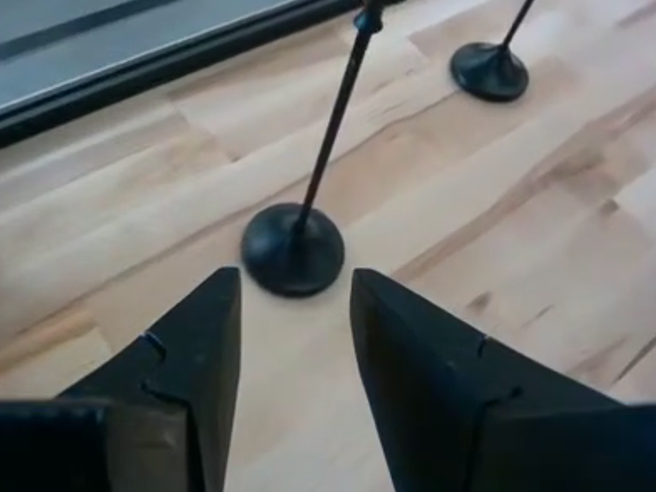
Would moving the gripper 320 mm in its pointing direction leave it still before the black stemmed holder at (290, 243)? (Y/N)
N

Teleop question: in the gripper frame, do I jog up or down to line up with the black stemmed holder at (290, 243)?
down

